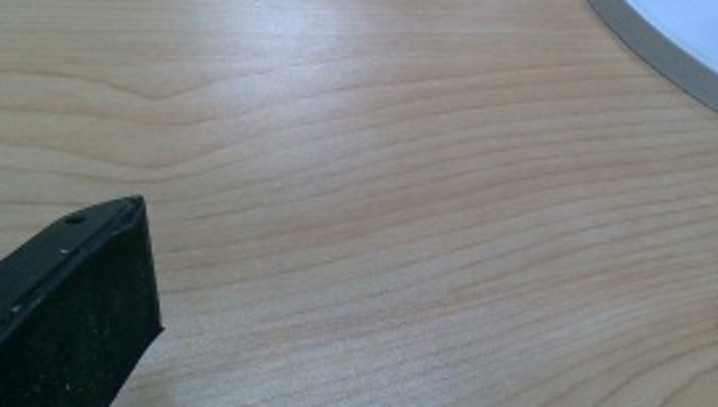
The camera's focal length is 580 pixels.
Tell me how far into the scene the surface at (482, 184) sits, measured from the camera. Roughly is fine. -> 0.16 m
How far back from the lens is the surface at (378, 320)? Roughly is fine. -> 0.13 m
Please tell me the depth of the surface at (432, 262) as seen from the camera. Roughly is fine. -> 0.14 m
What is the distance between the camera and the surface at (615, 272)? Roughly is fine. -> 0.15 m
